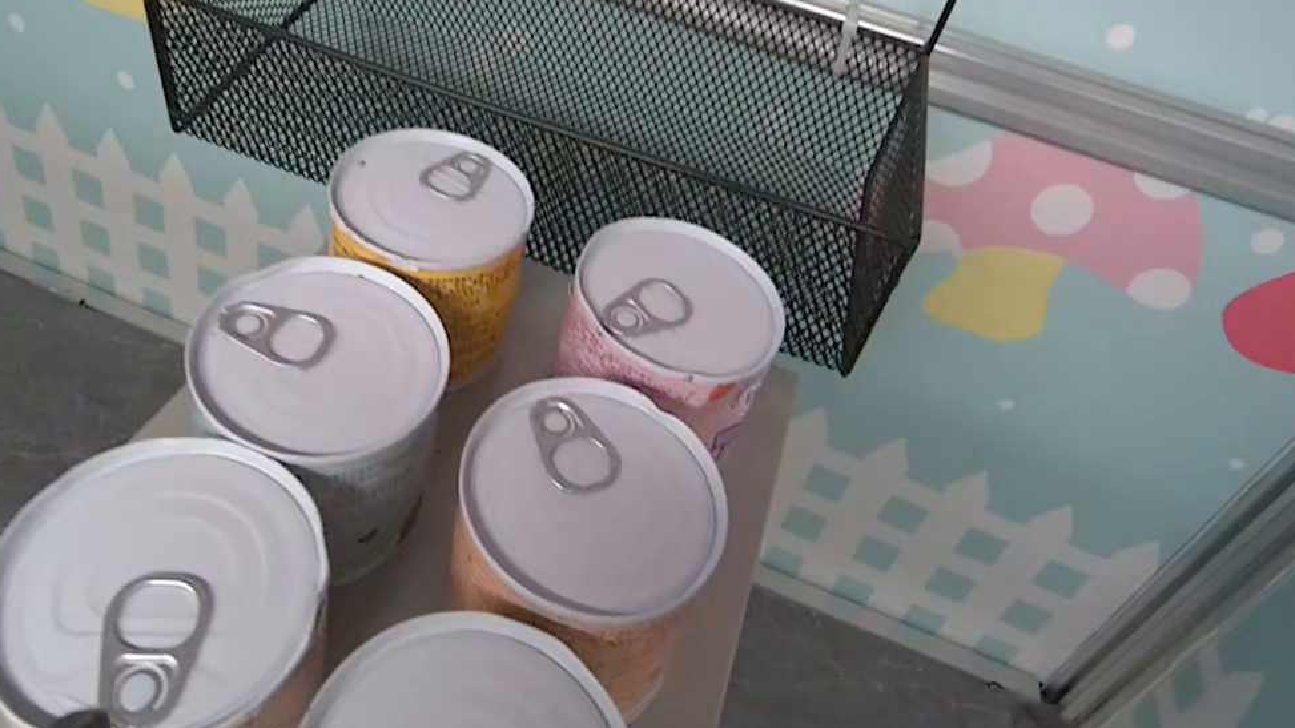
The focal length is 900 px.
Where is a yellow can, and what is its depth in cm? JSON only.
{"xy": [433, 201], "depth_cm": 32.3}
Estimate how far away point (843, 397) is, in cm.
64.5
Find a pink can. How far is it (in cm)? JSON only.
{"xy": [672, 322], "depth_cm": 30.0}
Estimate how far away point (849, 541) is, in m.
0.72
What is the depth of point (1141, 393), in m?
0.57
